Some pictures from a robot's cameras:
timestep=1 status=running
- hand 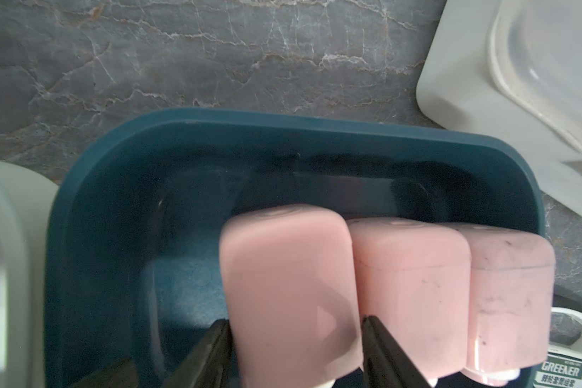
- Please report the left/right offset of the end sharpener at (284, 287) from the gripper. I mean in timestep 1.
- 0.5 cm to the left
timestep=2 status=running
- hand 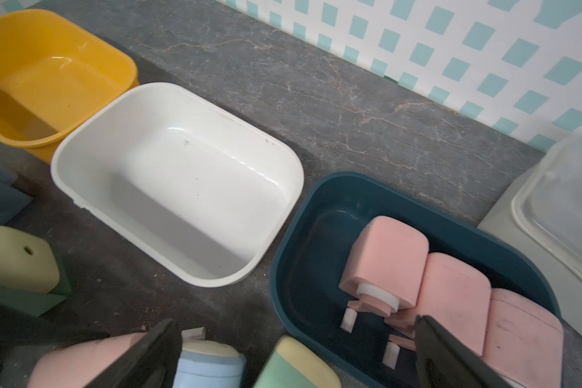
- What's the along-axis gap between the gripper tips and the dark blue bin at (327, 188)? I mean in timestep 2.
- Approximately 18.4 cm
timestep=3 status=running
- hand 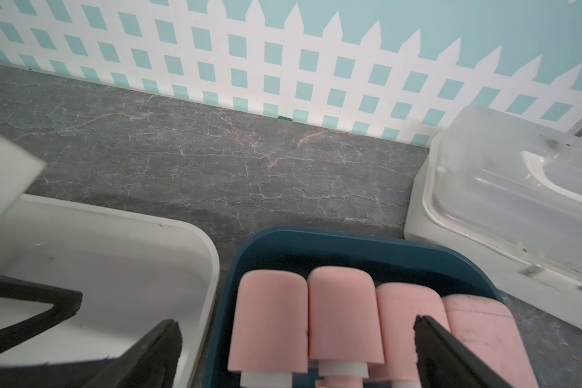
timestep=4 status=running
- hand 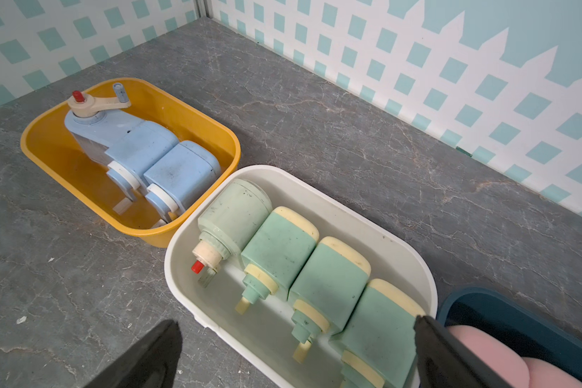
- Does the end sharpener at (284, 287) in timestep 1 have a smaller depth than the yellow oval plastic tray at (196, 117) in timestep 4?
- Yes
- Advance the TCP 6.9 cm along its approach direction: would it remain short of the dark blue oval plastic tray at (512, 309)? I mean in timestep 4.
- Yes
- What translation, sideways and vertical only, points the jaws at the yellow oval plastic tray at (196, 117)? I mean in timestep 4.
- 13.6 cm to the left and 4.0 cm up
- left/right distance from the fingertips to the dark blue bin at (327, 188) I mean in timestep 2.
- 3.4 cm to the right
